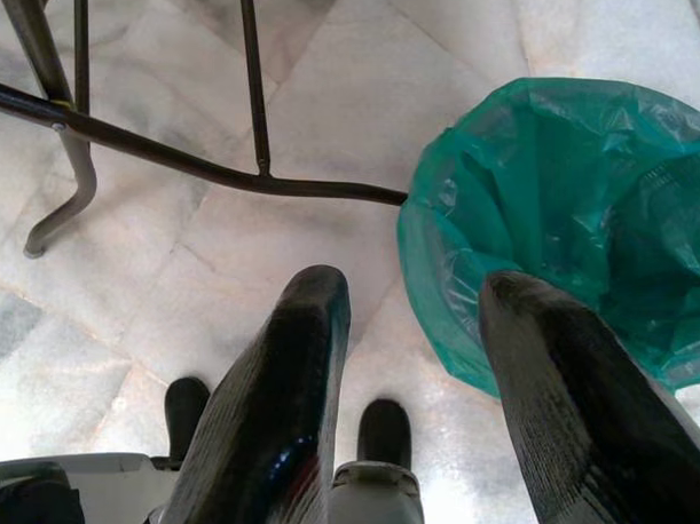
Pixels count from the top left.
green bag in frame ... yes
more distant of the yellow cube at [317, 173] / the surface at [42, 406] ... not in frame
